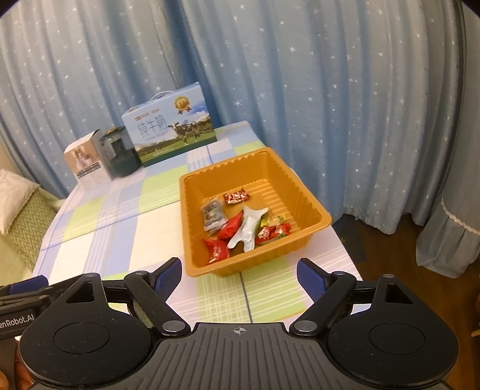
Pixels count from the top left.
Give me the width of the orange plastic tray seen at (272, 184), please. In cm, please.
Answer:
21.8 centimetres.
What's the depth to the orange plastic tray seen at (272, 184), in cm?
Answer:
49.6 centimetres.
